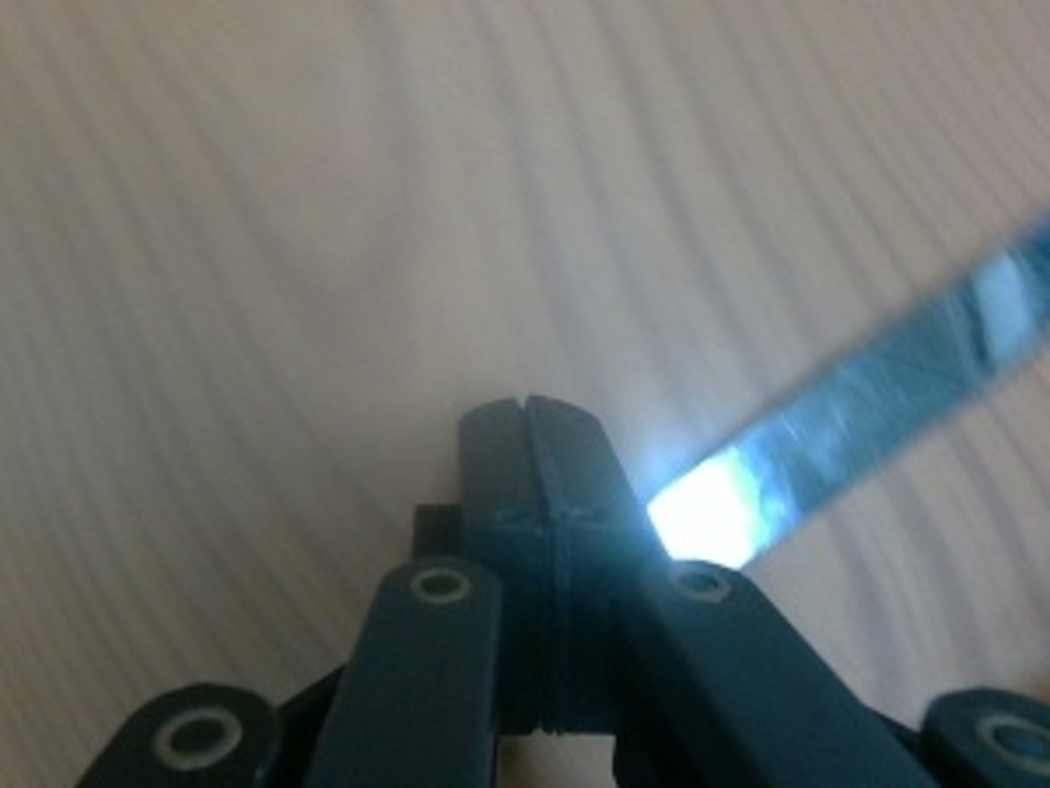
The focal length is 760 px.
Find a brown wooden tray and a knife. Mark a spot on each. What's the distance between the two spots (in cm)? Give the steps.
Brown wooden tray: pixel (64, 264), depth ≈ 11.8 cm
Knife: pixel (922, 376), depth ≈ 11.2 cm
Difference in the image plane ≈ 13.1 cm
Depth difference = 11.8 - 11.2 = 0.6 cm
Straight-line distance = √(difference in the image plane² + depth difference²) = √(13.1² + 0.6²) = 13.1 cm
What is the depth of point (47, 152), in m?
0.120
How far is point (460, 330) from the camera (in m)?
0.115
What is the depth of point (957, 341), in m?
0.113
